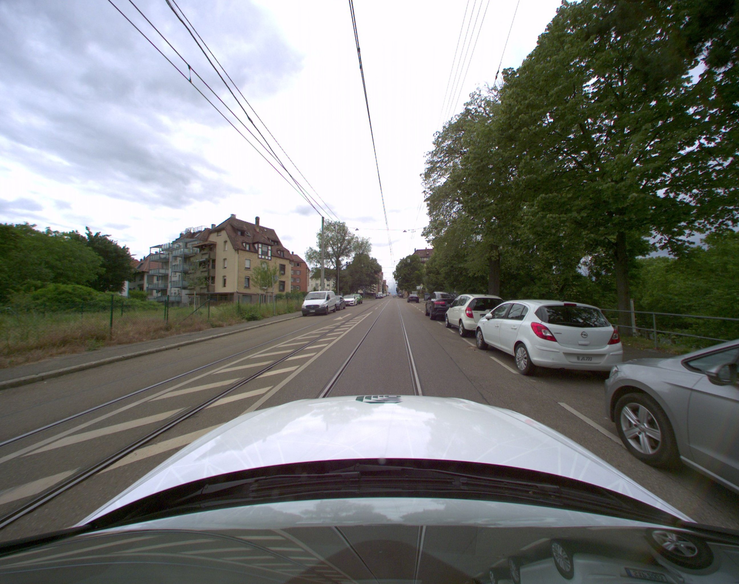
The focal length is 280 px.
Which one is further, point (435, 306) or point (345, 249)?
point (345, 249)

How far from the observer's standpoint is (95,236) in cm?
5185

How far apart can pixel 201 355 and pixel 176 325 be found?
5776 mm

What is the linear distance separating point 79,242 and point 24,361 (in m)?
53.2

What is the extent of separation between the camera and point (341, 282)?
238 feet

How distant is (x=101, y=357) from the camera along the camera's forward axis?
694 centimetres

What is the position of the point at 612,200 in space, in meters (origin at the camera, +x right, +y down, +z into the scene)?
(5.38, -2.01, 6.25)

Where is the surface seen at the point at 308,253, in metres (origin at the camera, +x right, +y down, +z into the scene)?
(-17.41, -9.56, 72.24)

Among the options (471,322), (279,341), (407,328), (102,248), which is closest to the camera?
(279,341)

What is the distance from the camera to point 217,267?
47600mm

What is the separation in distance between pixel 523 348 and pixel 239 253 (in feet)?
160

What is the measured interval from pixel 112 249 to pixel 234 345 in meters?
67.3

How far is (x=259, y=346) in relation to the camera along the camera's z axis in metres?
8.14

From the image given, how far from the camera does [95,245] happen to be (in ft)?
169

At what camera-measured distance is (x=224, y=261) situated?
47208 mm

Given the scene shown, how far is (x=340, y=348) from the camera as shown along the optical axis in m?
7.64

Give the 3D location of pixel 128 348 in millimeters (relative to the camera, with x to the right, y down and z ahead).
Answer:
(-7201, 1683, 8088)

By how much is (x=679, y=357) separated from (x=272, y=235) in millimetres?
60358

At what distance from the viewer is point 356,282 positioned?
71.3 meters

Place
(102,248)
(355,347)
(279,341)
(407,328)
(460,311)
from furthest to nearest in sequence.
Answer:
(102,248) > (407,328) > (460,311) > (279,341) > (355,347)

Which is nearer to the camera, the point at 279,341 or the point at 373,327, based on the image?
the point at 279,341

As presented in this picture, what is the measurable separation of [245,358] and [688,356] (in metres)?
7.22

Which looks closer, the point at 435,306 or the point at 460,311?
the point at 460,311
